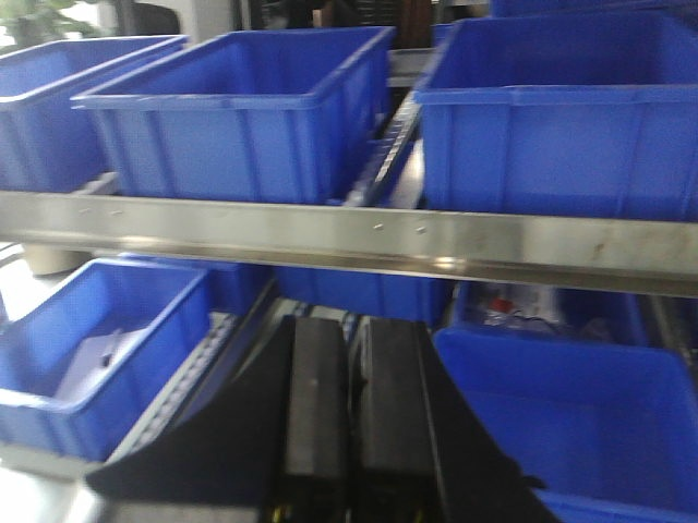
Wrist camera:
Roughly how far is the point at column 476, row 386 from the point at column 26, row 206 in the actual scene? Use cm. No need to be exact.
Roughly 92 cm in a straight line.

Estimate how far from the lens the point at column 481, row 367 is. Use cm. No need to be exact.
I'd estimate 110 cm.

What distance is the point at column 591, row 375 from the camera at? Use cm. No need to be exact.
Its depth is about 101 cm.

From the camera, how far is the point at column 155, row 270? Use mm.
It's about 1311 mm away.

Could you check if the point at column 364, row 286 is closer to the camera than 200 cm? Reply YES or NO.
YES

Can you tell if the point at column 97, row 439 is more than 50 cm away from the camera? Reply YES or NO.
YES

